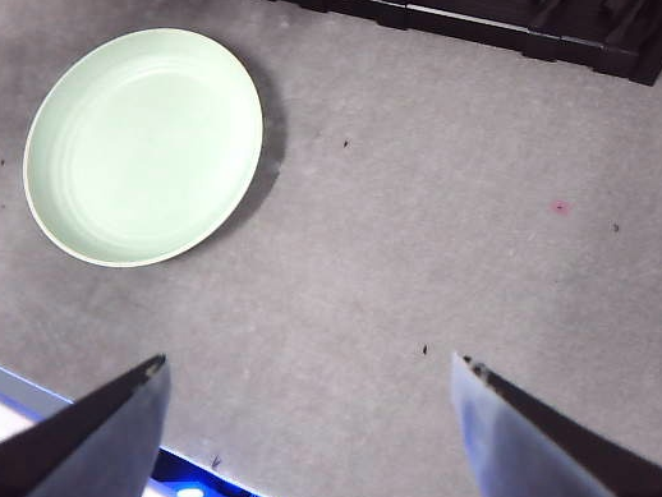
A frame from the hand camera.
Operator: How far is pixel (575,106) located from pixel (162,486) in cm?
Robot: 39.2 centimeters
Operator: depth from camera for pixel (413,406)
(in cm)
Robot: 37.9 centimeters
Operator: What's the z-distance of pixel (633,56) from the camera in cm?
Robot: 39.0 centimeters
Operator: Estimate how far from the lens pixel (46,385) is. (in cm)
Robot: 43.3 centimeters
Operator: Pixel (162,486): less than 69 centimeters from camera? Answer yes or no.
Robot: Yes
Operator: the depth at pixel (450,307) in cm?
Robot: 39.1 centimeters
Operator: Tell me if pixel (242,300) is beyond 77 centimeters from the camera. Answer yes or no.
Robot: No
